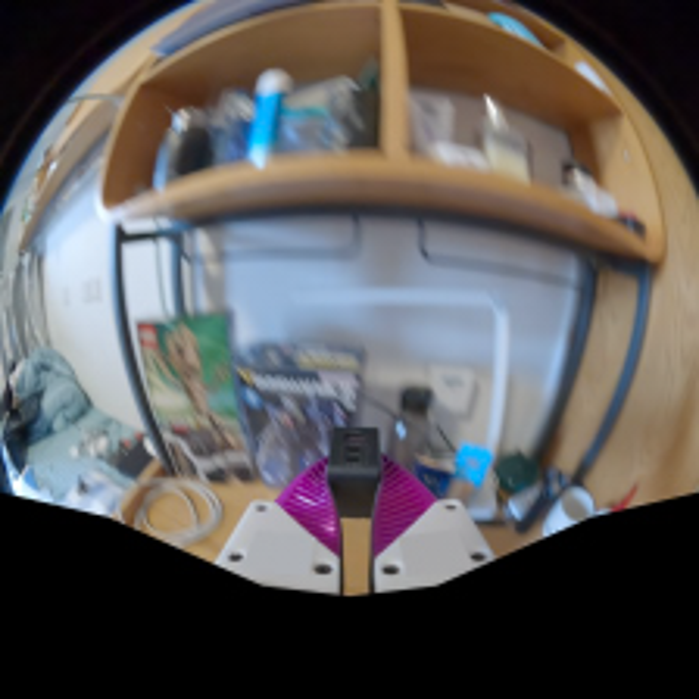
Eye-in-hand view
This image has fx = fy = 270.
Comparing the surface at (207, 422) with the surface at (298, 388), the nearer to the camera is the surface at (298, 388).
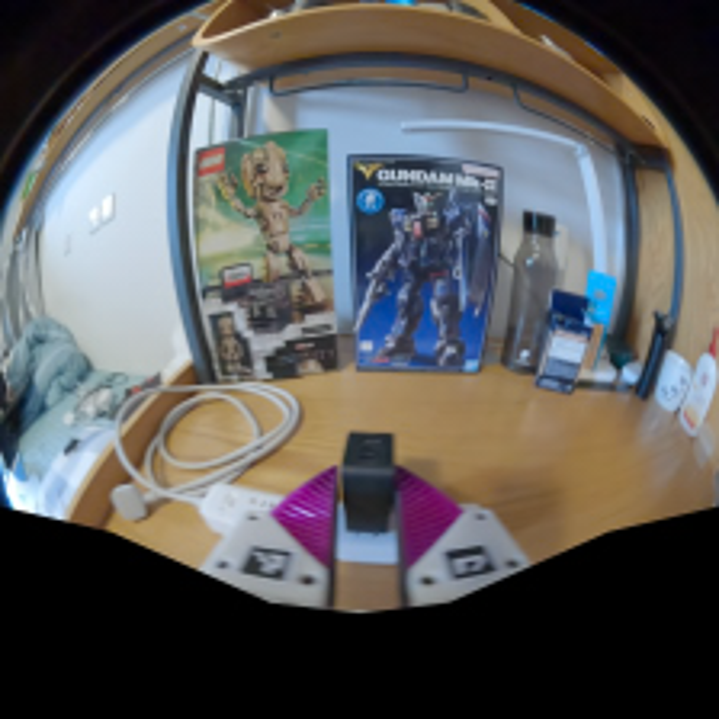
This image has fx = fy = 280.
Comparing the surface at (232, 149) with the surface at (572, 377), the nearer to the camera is the surface at (232, 149).
